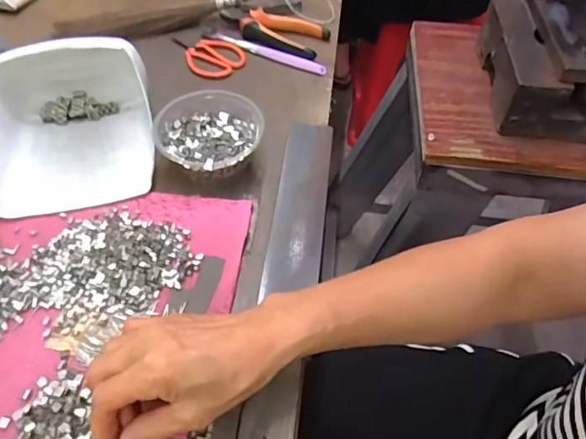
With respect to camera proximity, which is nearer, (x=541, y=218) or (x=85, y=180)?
(x=541, y=218)

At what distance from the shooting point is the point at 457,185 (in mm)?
626

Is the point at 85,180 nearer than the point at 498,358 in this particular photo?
Yes

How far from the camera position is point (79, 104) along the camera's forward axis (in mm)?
555

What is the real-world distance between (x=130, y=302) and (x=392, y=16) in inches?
45.74

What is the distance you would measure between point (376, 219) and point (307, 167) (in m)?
0.818

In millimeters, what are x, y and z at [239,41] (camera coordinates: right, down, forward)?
(-71, -239, 646)

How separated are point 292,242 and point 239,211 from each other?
0.197 feet

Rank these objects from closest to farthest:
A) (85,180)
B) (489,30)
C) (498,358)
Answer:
(85,180), (498,358), (489,30)

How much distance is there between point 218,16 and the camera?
2.195 feet

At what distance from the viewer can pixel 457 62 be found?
70.6cm

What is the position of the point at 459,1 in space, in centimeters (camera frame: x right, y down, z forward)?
(43.3, -56.6, 122.3)

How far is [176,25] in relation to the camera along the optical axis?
666 mm

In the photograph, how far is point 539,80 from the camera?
1.810ft

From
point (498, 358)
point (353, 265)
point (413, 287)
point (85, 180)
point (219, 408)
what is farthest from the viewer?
point (353, 265)

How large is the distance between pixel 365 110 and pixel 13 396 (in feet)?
4.167

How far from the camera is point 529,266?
1.184 ft

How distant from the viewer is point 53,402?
14.41 inches

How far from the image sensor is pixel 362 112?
1.493 meters

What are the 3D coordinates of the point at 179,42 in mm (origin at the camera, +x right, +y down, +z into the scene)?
(-152, -240, 655)

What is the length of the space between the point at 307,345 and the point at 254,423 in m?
0.081

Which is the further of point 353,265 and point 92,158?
point 353,265

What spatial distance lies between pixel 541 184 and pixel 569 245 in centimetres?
29.0
